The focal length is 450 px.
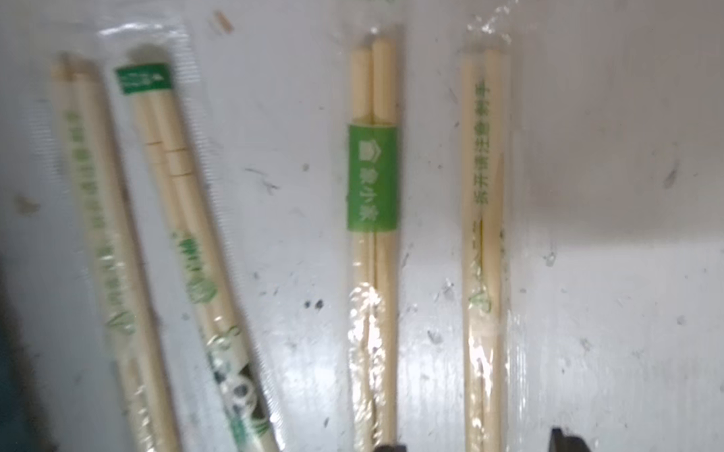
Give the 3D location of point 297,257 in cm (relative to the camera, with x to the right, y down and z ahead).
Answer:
(-1.6, 0.8, 13.6)

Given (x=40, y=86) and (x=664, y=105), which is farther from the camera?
(x=40, y=86)

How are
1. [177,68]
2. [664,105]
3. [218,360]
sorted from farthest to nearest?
1. [218,360]
2. [177,68]
3. [664,105]

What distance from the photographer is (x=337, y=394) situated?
14.6 cm

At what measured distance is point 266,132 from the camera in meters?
0.128

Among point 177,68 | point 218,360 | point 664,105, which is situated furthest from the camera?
point 218,360

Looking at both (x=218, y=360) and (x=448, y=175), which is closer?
(x=448, y=175)

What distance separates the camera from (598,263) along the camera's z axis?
0.120 m

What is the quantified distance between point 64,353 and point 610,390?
16.3 centimetres

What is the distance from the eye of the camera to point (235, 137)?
0.426ft

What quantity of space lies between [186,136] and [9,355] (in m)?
0.083

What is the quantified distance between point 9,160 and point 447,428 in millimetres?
138

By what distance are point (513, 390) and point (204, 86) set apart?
0.118 meters

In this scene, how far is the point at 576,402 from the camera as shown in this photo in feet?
0.435

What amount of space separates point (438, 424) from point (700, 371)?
0.275ft

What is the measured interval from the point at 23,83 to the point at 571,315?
15.6 cm

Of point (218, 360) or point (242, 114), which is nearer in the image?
point (242, 114)

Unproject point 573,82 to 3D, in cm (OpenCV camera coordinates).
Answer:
(5.5, -3.5, 10.9)

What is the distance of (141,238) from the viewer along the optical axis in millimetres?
142

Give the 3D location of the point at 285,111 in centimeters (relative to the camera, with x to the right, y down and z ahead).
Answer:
(-1.8, -2.8, 12.5)

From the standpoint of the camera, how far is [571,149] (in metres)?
0.113

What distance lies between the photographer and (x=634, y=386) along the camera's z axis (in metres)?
0.128

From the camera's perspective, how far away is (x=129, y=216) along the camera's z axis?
0.460ft
